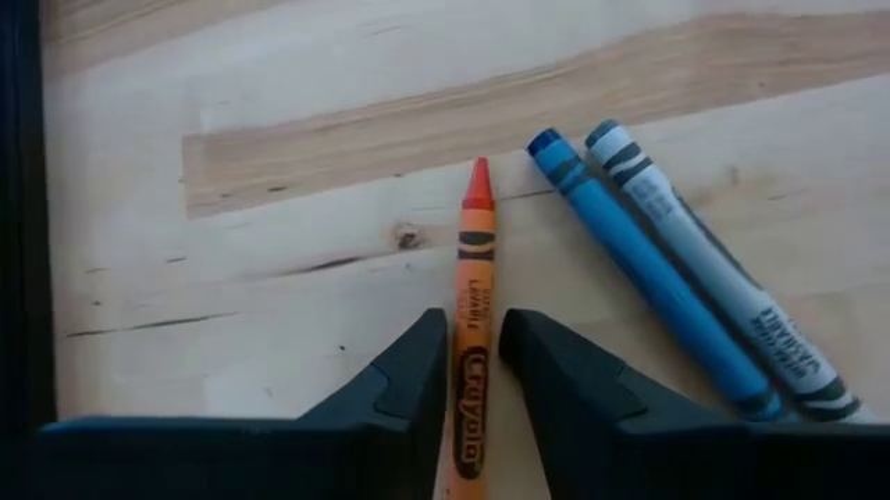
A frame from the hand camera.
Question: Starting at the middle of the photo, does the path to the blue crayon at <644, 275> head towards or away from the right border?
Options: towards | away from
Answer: towards

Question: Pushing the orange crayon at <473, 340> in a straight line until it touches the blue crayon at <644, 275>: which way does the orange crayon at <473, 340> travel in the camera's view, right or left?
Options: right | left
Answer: right

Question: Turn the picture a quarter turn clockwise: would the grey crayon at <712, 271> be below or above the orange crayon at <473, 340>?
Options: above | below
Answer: below

